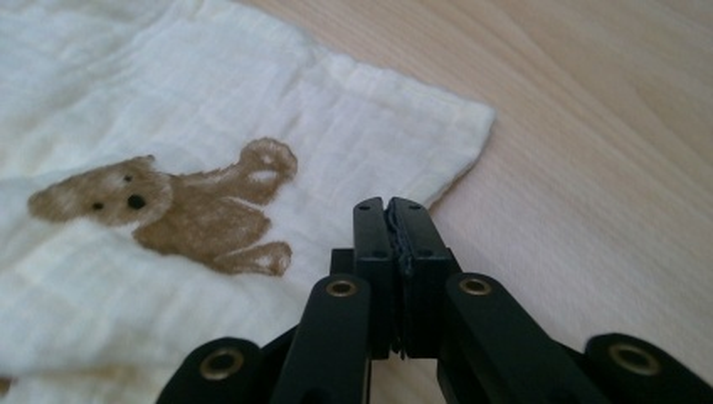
[INFO] pixel 372,221 z-depth: 9.0cm
[INFO] depth at pixel 681,345: 10.9cm
[INFO] pixel 695,265 camera depth: 11.7cm
[INFO] closer to camera (pixel 587,182 vs pixel 296,54): pixel 587,182
[INFO] pixel 648,115 depth value: 13.8cm
[INFO] distance from pixel 695,265 to pixel 587,182: 4.0cm
